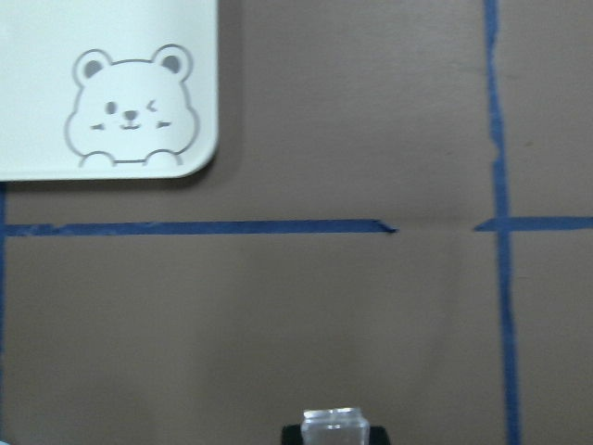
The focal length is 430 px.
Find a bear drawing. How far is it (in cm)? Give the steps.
Location: (132, 115)
Edge pixels: (74, 107), (190, 104)
Size in the image = √((190 − 74)² + (107 − 104)²) = 116 px
Actual size ≈ 9.9 cm
Distance = focal length × actual size / size in the image = 430 × 9.9 / 116 = 36.7 cm
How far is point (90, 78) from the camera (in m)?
0.354
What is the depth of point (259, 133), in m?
0.336
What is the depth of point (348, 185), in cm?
32.6
